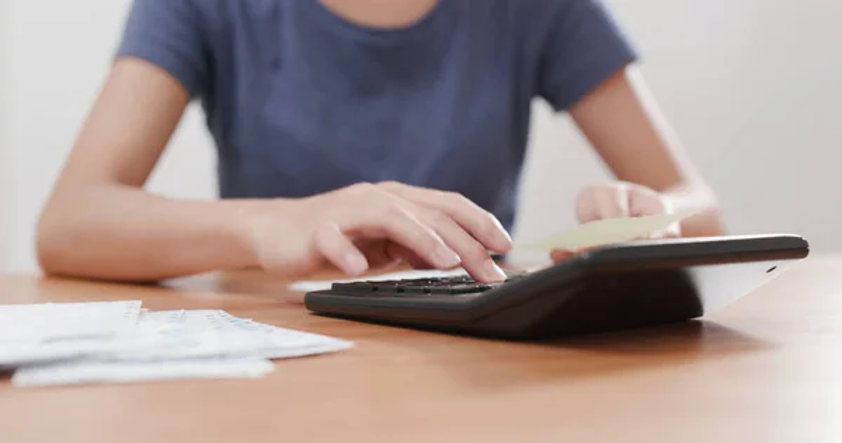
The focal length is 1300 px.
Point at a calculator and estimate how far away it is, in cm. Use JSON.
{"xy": [574, 289], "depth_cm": 48.1}
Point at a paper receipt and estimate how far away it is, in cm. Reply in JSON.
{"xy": [606, 232], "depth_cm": 59.1}
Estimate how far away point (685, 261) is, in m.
0.486
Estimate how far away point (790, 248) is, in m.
0.526
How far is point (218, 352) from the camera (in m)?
0.466
